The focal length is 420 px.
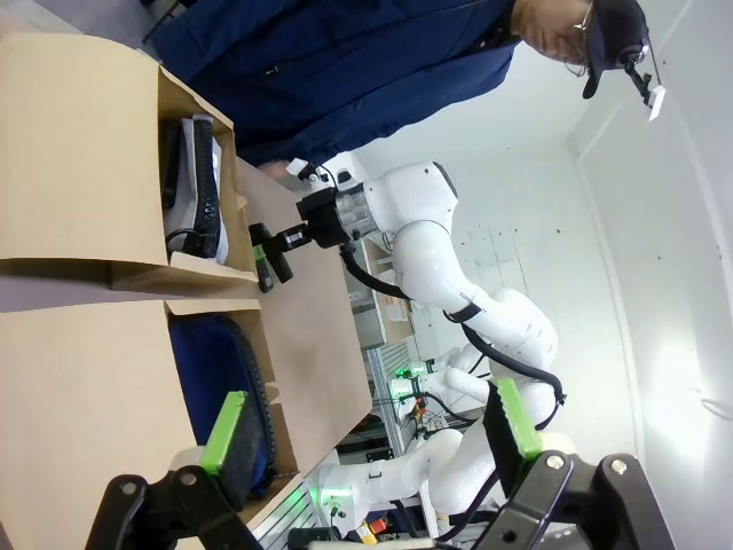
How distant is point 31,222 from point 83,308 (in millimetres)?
77

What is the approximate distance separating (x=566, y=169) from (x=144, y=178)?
392.0 centimetres

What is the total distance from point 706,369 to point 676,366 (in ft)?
1.133

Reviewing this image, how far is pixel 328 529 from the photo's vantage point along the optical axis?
795 mm

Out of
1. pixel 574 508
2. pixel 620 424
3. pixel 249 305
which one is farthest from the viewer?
pixel 620 424

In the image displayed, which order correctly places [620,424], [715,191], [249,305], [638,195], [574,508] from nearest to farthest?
[574,508]
[249,305]
[715,191]
[638,195]
[620,424]

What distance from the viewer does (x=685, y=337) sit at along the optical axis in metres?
2.269

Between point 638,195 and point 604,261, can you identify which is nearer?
point 638,195

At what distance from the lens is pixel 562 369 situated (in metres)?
3.312

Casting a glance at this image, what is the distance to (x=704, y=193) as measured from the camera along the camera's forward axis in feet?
6.171

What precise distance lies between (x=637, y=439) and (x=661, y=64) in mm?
3052

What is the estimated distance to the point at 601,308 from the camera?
10.722ft

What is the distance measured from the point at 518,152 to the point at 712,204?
2.085 meters

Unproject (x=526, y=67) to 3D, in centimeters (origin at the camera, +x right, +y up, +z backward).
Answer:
(116.7, 156.0, -259.8)

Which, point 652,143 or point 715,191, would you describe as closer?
point 715,191

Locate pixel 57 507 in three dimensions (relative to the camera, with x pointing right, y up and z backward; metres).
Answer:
(-0.203, -0.149, -0.189)

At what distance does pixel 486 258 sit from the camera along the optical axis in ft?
11.989

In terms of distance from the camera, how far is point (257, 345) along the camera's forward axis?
517 millimetres

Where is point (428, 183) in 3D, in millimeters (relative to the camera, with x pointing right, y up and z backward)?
(95, 147, -612)

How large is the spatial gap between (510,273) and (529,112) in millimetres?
1421

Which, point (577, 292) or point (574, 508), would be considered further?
point (577, 292)

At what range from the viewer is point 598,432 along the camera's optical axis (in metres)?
3.116

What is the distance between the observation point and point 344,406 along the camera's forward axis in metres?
0.958
